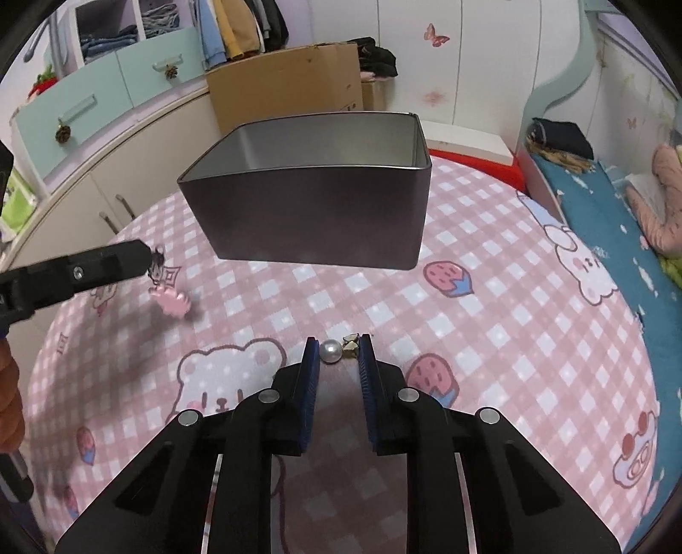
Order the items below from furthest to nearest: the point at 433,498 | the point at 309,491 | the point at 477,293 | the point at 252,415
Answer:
the point at 477,293
the point at 309,491
the point at 252,415
the point at 433,498

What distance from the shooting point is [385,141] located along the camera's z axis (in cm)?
17.9

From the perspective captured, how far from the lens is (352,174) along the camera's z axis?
11.2cm

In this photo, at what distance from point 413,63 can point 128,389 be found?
1.504 metres

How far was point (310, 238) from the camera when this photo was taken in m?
0.149

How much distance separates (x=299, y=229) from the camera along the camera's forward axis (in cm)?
14.5

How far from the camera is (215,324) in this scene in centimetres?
14.7

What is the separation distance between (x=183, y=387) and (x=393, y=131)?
0.726ft

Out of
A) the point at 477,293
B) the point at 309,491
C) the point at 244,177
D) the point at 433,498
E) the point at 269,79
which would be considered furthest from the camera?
the point at 269,79

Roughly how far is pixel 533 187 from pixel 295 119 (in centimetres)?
118.4

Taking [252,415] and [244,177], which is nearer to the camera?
[252,415]

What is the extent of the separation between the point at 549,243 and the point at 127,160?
34.87 inches

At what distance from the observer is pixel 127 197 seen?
0.544 metres

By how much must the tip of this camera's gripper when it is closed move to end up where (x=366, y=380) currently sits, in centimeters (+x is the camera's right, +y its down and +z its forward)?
(1.0, -0.1, -3.8)

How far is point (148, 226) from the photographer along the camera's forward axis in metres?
0.229

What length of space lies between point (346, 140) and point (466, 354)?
17.2 cm

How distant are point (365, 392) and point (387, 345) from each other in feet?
0.139

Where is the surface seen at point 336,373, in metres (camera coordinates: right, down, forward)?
(0.000, 0.043, 0.123)

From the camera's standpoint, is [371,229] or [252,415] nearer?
[252,415]

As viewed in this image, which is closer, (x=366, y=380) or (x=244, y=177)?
(x=366, y=380)

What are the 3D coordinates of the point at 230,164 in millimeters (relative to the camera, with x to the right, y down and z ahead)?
(-83, -94, 181)

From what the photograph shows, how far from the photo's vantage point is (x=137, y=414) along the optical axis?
111mm

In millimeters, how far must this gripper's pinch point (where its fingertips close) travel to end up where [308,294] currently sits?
43

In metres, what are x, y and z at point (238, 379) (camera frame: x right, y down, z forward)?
(-0.051, 0.050, 0.125)

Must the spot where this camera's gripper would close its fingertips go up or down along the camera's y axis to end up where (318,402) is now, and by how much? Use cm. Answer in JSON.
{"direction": "down", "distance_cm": 1.9}

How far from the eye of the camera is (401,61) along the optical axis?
0.935 m

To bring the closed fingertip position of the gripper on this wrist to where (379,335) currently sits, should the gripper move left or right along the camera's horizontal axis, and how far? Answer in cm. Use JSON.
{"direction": "right", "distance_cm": 2.1}
